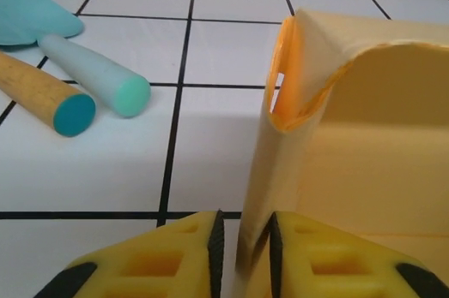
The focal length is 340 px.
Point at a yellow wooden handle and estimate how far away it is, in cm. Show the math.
Location: (64, 108)
Edges: (18, 103), (41, 71)
Apparent size = sqrt((41 - 18)**2 + (103 - 71)**2) = 39 px
Physical size ~ 2.2 cm
Distance from the camera = focal length * physical size / apparent size = 340 * 2.2 / 39 = 19.2 cm
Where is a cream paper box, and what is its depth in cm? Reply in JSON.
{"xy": [386, 142], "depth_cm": 11.9}
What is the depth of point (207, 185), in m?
0.170
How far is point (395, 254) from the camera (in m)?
0.066
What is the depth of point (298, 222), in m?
0.082
